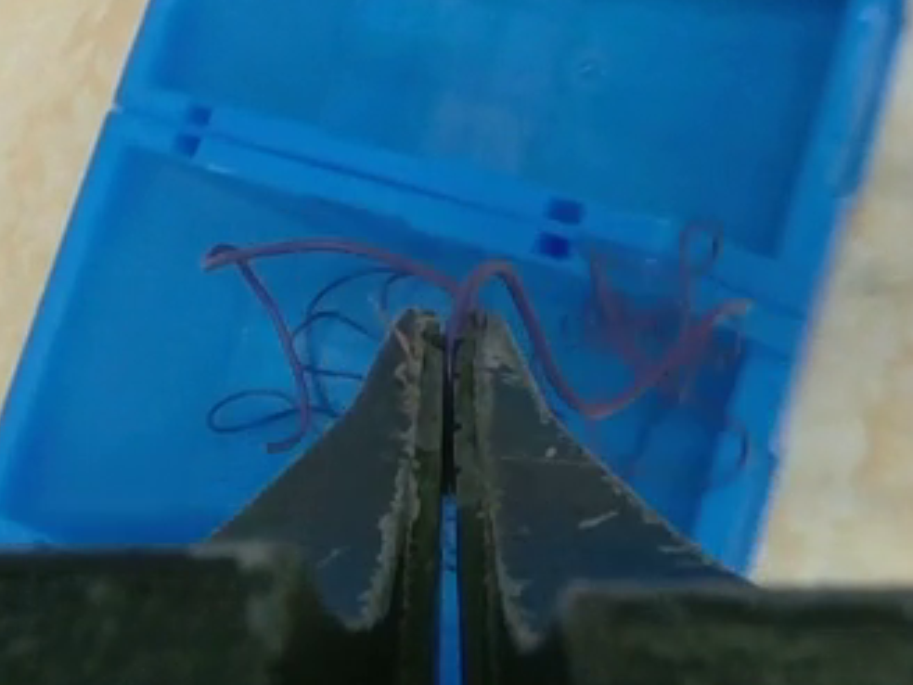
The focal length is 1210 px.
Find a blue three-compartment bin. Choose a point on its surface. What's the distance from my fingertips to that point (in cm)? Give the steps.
Where the fingertips would meet: at (453, 343), depth ≈ 14.9 cm
Blue three-compartment bin: at (519, 32), depth ≈ 49.2 cm
Ahead = object depth - fingertip depth = 49.2 - 14.9 = 34.3 cm
Right of the fingertips ≈ 2.7 cm
Down from the fingertips ≈ -8.2 cm
Straight-line distance = √(ahead² + right² + down²) = √(34.3² + 2.7² + (-8.2)²) = 35.4 cm
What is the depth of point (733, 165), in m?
0.447
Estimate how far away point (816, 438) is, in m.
0.416
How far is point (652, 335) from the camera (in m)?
0.439
